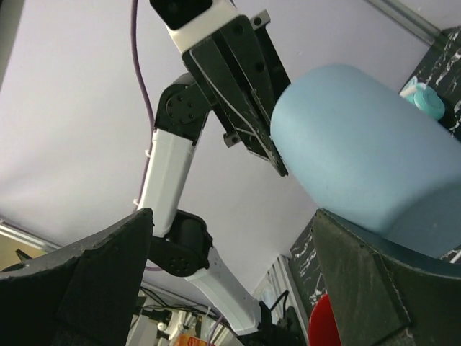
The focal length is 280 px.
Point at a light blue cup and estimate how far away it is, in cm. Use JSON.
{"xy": [377, 163], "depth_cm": 11.0}
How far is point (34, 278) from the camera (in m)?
0.062
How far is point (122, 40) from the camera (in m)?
0.693
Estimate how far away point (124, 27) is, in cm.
68.4
